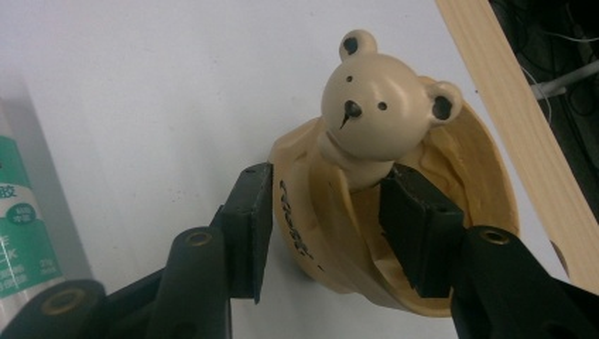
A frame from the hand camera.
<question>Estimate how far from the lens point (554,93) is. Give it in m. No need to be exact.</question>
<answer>approximately 1.25 metres</answer>
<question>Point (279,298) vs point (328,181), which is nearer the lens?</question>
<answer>point (328,181)</answer>
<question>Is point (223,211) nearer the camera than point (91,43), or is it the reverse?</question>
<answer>point (223,211)</answer>
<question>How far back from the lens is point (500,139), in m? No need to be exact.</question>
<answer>approximately 0.25 metres</answer>
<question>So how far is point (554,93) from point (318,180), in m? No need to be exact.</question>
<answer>approximately 1.60 metres</answer>
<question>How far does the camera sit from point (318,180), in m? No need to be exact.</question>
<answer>approximately 0.08 metres</answer>
